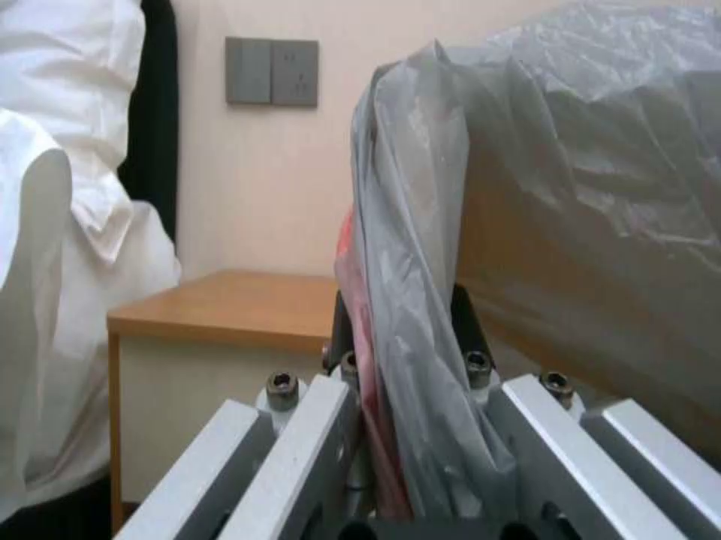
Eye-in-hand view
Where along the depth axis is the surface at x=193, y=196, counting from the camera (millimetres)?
Roughly 712 millimetres.

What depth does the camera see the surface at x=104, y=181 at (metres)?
It's roughly 0.514 metres from the lens.

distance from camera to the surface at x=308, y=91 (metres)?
I'd say 0.673 metres.

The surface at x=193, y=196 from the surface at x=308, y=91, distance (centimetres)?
~26.9 centimetres

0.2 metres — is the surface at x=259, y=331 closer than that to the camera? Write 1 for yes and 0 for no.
0

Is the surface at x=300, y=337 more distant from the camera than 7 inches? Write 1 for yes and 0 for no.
1

